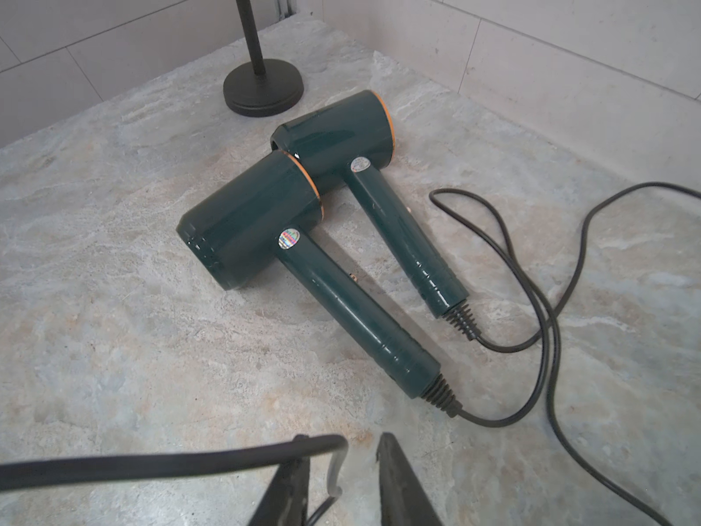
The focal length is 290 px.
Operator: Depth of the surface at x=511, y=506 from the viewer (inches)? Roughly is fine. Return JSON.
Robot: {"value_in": 8}
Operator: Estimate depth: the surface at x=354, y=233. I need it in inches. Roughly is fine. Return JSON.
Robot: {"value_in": 12}
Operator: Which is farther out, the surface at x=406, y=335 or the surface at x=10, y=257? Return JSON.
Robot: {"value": "surface at x=10, y=257"}
